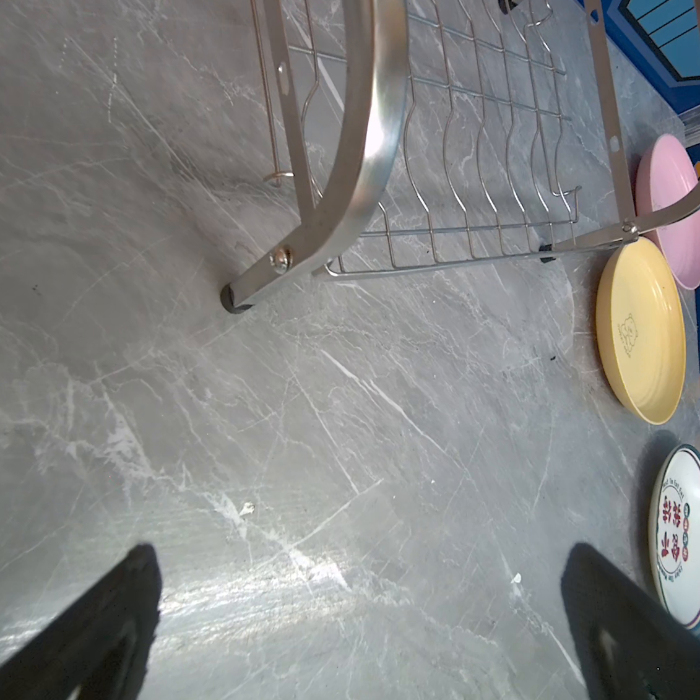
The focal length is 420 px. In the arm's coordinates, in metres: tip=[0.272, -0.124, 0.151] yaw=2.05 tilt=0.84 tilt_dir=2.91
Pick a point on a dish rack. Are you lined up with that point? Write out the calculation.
Dish rack: at (374, 22)
Going straight down, the gripper lands at: (195, 475)
Gap right in the image ≈ -0.004 m
Gap up in the image ≈ 0.120 m
Image right, in the arm's axes = (cos(yaw), sin(yaw)) = (cos(2.05), sin(2.05)) = (-0.461, 0.887)
Image up, in the arm's axes = (-sin(yaw), cos(yaw)) = (-0.887, -0.461)
Move = gap right × image right + gap up × image up = -0.004 × (-0.461, 0.887) + 0.120 × (-0.887, -0.461) = (-0.105, -0.059) m
New position = tip + move = (0.272, -0.124) + (-0.105, -0.059) = (0.167, -0.183) m
Distance to move = √((-0.105)² + (-0.059)²) = 0.120 m
Lined up (within 0.02 m)? 0.120 ≥ 0.02, so no
